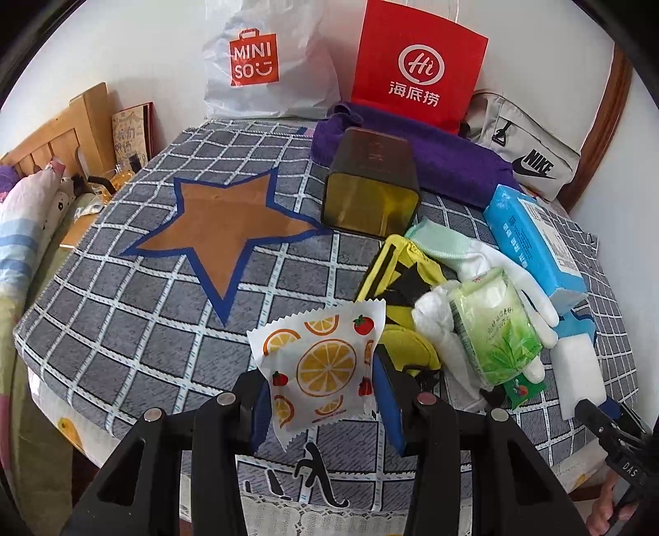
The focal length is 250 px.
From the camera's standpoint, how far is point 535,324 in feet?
0.55

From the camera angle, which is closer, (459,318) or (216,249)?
(459,318)

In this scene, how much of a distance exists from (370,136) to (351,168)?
83 millimetres

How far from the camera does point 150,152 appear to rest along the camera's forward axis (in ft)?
1.78

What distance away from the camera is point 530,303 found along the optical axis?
0.587ft

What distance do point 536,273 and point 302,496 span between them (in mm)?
276

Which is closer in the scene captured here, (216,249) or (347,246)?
(216,249)

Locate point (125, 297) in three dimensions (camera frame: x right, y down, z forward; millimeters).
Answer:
(-163, 9, 158)

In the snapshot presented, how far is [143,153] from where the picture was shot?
519 mm

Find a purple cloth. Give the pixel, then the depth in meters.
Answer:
(448, 156), 0.375 meters

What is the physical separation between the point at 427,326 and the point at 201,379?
0.481 ft

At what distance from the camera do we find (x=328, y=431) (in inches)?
5.28

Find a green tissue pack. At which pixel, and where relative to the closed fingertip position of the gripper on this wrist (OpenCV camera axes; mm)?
(494, 325), offset (114, -8, 11)

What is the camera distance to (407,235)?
20.7 centimetres

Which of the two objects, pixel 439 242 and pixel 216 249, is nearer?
pixel 216 249

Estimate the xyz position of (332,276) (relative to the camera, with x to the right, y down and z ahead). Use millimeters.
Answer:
(6, -8, 198)

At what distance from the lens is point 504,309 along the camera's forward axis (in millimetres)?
145

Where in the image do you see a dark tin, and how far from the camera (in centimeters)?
[370, 181], 18.4 centimeters

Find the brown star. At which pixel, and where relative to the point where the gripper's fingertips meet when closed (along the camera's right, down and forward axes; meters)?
[224,224], offset (-0.092, -0.091, 0.084)

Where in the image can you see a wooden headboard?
(54, 136)

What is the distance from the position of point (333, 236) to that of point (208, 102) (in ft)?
1.34

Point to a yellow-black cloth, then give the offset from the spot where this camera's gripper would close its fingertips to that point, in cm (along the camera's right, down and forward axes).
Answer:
(401, 284), offset (5.4, -3.6, 4.4)

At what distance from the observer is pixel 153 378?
5.22 inches
